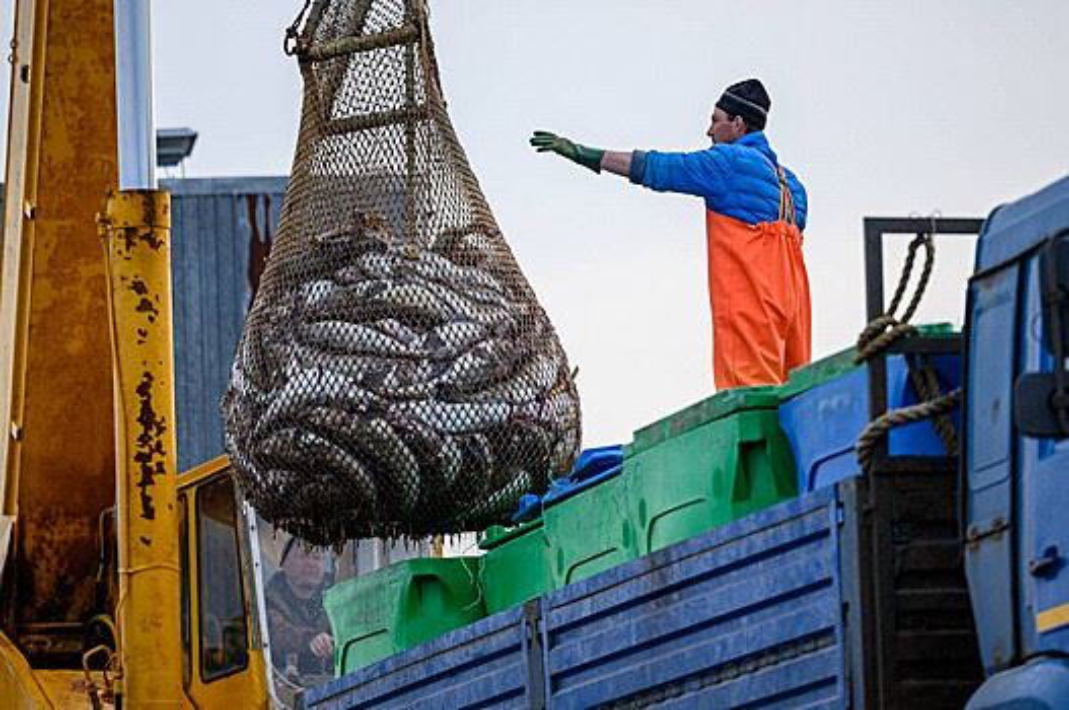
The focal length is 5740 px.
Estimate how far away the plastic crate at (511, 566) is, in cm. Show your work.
Endpoints: (480, 581), (550, 552)
True span ~ 23.5 cm
Span in the image = sqrt((550 - 480)**2 + (581 - 552)**2) = 76 px
Depth = focal length * true span / span in the image = 5740 * 23.5 / 76 = 1774.9 cm
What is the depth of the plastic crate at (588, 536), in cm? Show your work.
Endpoints: (621, 472), (557, 586)
True span ~ 37.1 cm
Span in the image = sqrt((621 - 557)**2 + (586 - 472)**2) = 131 px
Depth = focal length * true span / span in the image = 5740 * 37.1 / 131 = 1625.6 cm
